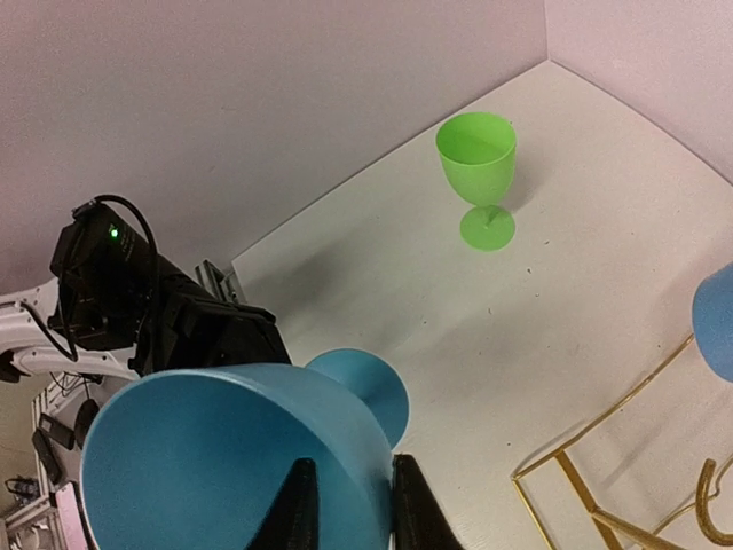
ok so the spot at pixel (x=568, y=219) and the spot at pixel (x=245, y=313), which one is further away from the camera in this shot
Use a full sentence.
Comparing the spot at pixel (x=245, y=313) and the spot at pixel (x=568, y=219), the more distant object is the spot at pixel (x=568, y=219).
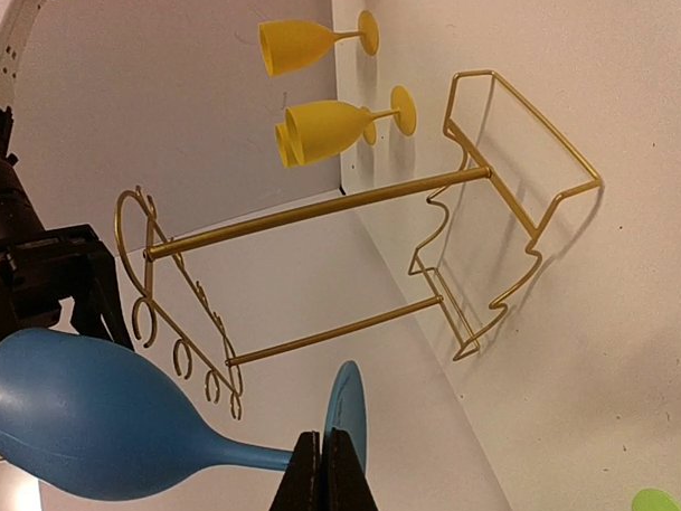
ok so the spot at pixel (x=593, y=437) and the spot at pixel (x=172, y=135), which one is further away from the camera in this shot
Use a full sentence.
Comparing the spot at pixel (x=172, y=135) and the spot at pixel (x=593, y=437), the more distant object is the spot at pixel (x=172, y=135).
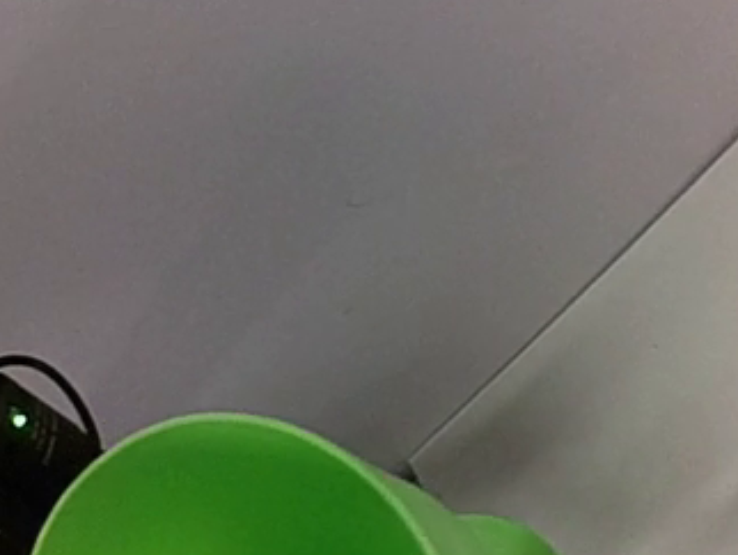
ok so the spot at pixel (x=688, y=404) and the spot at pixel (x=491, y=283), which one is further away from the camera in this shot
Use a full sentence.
Comparing the spot at pixel (x=491, y=283) and the spot at pixel (x=688, y=404), the more distant object is the spot at pixel (x=491, y=283).
